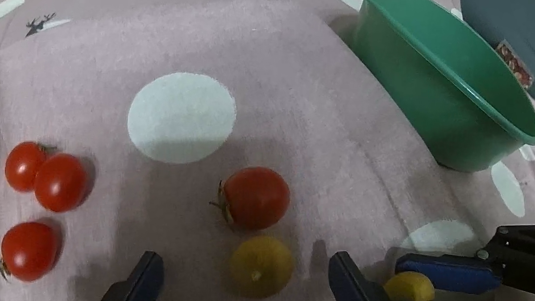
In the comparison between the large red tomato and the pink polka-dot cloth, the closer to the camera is the large red tomato.
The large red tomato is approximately 0.033 m in width.
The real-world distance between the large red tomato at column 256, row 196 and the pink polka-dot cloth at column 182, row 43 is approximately 0.135 m.
